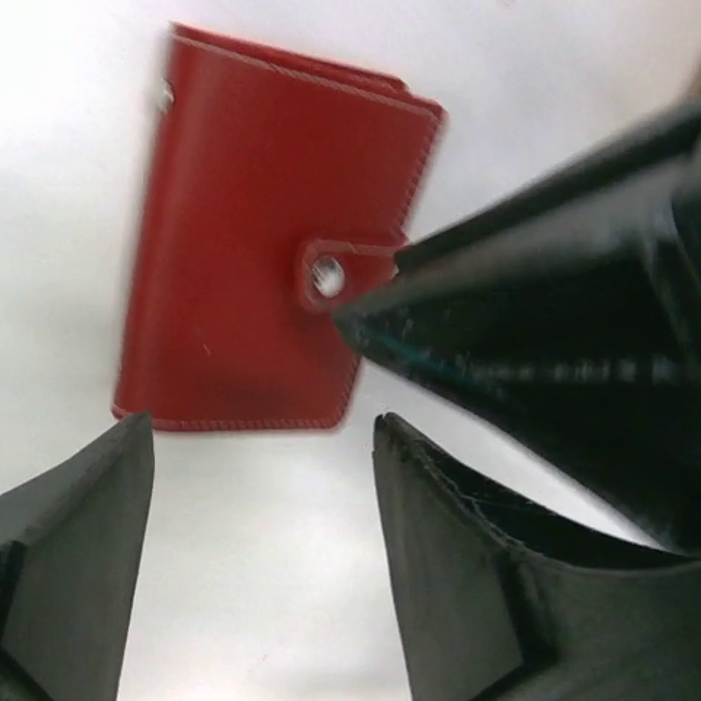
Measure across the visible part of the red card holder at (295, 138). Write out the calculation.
Real span: about 10.5 cm
Edge pixels: (221, 430), (311, 59)
Span in the image = sqrt((311 - 221)^2 + (430 - 59)^2) = 382 px
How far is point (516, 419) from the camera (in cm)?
13.0
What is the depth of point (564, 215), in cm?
11.6
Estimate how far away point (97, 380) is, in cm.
18.6
